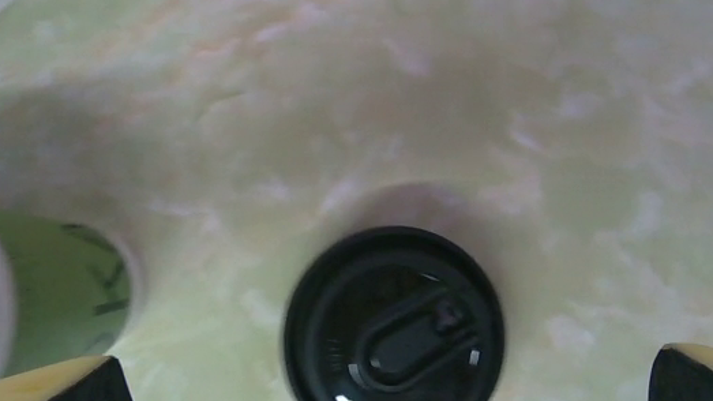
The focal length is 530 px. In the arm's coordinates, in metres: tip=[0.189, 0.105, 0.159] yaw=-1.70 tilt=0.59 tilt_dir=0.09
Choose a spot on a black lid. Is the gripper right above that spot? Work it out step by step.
Black lid: at (393, 341)
Spot straight below the gripper: (429, 306)
Offset right in the image ~ -0.013 m
Offset up in the image ~ -0.013 m
Image right, in the arm's axes = (cos(yaw), sin(yaw)) = (cos(-1.70), sin(-1.70)) = (-0.129, -0.992)
Image up, in the arm's axes = (-sin(yaw), cos(yaw)) = (0.992, -0.129)
Move = offset right * image right + offset up * image up = -0.013 * (-0.129, -0.992) + (-0.013) * (0.992, -0.129) = (-0.011, 0.015) m
New position = tip + move = (0.189, 0.105) + (-0.011, 0.015) = (0.178, 0.120) m
Length of the move = sqrt((-0.011)**2 + 0.015**2) = 0.019 m
Lined up (within 0.02 m)? 0.019 < 0.02, so yes
